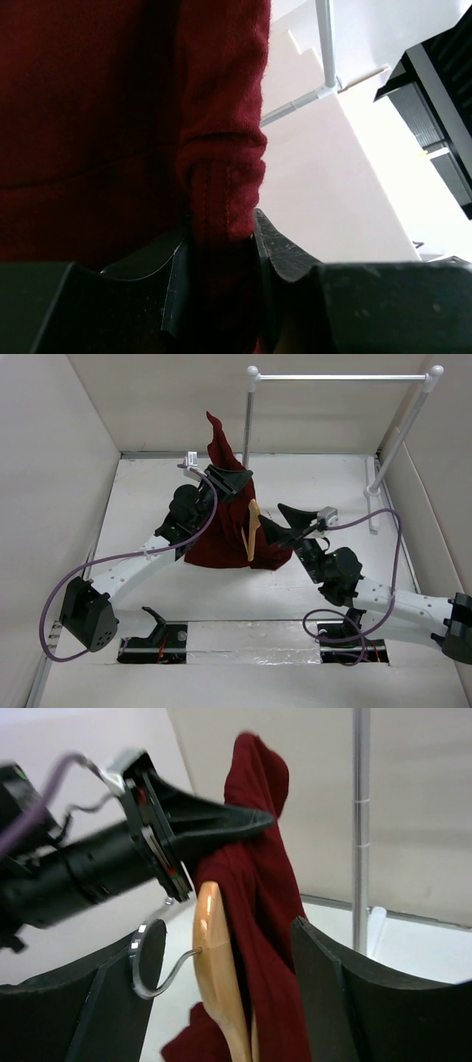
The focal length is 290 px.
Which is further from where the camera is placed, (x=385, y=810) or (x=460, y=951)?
(x=385, y=810)

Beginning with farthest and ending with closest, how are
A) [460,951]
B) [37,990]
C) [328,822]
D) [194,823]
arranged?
[328,822], [460,951], [194,823], [37,990]

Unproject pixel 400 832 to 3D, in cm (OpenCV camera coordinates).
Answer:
(33.7, -11.4, 59.9)

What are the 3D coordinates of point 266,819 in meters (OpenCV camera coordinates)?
(0.023, -0.053, 0.229)

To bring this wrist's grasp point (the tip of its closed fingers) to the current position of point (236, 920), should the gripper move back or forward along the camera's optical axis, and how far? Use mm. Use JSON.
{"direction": "forward", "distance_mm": 49}

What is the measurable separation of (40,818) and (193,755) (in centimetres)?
72.5

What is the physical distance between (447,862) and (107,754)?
0.79 meters

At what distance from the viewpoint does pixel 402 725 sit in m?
0.52

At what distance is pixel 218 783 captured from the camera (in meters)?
0.84

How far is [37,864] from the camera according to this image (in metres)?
0.23

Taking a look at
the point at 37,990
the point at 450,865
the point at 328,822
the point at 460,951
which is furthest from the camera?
the point at 328,822

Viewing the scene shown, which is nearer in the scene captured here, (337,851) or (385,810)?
(385,810)

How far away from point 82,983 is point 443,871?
683mm

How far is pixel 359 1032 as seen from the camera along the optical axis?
6.5 cm

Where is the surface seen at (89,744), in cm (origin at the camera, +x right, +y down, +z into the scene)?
(-34.3, -33.1, 66.8)

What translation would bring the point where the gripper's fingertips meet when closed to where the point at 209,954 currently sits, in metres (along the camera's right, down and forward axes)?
(-0.012, 0.021, 0.026)

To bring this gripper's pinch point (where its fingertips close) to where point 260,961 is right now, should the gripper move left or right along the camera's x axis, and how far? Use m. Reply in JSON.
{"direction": "right", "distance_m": 0.022}

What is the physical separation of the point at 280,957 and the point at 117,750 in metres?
0.70

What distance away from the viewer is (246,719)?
0.70 m

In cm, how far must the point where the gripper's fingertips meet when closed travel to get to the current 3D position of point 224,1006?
6.7

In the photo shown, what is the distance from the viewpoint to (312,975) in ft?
0.34

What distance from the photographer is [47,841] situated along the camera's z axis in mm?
224

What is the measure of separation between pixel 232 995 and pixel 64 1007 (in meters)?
0.14

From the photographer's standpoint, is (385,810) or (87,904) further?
(385,810)

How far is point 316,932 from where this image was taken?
0.12m

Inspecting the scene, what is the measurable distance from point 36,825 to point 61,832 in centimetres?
2.3

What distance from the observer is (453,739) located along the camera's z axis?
1.580 ft
